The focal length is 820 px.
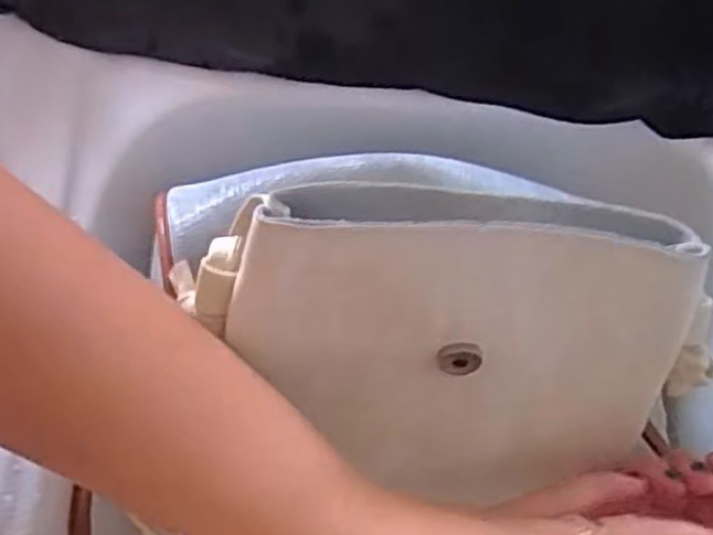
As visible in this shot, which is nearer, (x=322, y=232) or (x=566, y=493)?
(x=322, y=232)

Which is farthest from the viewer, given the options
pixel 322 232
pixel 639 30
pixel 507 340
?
pixel 639 30

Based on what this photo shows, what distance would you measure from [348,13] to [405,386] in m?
0.176

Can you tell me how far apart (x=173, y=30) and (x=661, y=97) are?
0.219 m

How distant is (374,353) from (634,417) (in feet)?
0.339

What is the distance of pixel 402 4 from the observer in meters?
0.364

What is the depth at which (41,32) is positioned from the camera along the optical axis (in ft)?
1.181

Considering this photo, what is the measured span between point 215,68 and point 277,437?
20.6 centimetres

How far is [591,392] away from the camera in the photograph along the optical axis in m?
0.289

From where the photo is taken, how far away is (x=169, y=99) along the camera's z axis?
368mm

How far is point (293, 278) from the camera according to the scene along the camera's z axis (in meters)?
0.244

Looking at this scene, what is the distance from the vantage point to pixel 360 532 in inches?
8.77

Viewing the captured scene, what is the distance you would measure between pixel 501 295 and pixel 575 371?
0.148ft

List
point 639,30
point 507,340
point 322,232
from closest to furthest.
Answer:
point 322,232
point 507,340
point 639,30

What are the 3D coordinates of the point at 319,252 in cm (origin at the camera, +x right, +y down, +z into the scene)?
(-1.1, -0.4, 23.8)

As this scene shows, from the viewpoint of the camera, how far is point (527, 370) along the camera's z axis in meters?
0.281

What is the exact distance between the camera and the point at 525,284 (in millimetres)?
260

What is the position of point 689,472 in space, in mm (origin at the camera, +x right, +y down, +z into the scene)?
(117, 72, 288)

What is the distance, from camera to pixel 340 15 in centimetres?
36.6

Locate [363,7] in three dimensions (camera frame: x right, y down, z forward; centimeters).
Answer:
(0.3, -11.6, 36.5)

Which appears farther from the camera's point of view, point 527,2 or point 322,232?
point 527,2

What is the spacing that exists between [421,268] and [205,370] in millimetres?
71
